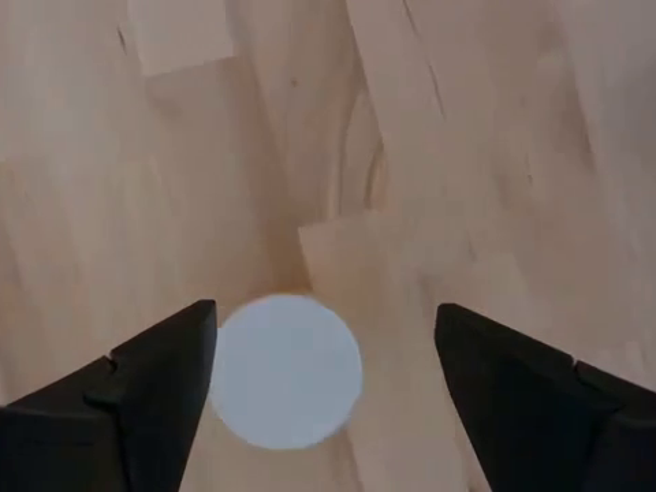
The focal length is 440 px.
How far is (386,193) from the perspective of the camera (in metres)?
0.203

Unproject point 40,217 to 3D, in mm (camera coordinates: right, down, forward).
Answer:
(-125, -12, 182)

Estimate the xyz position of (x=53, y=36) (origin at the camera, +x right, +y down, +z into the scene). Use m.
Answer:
(-0.121, -0.092, 0.185)

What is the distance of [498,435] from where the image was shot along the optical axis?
0.083 metres

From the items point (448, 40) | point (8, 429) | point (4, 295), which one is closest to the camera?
point (8, 429)

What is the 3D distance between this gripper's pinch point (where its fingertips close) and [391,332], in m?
0.097

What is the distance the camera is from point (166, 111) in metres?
0.191

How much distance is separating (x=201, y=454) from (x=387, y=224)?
0.131 meters

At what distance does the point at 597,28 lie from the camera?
21.7cm

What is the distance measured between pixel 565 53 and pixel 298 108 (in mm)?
128

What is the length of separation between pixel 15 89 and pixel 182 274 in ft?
0.357

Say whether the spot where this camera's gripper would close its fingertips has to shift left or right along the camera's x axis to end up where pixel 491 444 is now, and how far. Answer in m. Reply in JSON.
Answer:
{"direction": "right", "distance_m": 0.029}

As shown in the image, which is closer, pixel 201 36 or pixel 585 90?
pixel 201 36

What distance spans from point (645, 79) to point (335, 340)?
0.203 metres

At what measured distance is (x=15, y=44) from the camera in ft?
0.600

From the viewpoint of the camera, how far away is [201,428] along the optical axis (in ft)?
0.621

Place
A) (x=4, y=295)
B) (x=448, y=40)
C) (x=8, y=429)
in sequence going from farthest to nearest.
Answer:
(x=448, y=40) → (x=4, y=295) → (x=8, y=429)

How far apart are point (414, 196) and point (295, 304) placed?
0.098 meters

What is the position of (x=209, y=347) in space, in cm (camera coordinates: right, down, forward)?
(-2.7, 2.3, 10.0)

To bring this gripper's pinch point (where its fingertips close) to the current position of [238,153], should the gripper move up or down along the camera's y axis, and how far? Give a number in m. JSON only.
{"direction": "up", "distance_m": 0.061}

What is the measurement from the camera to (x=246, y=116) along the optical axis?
19.5 cm

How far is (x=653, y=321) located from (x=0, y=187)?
0.998 feet

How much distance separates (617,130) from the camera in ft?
0.714

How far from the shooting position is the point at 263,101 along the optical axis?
196 mm

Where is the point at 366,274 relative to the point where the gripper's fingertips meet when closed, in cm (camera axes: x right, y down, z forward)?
(1.5, -0.8, 9.1)

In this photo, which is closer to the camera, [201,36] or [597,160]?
[201,36]

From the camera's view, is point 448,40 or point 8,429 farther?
point 448,40
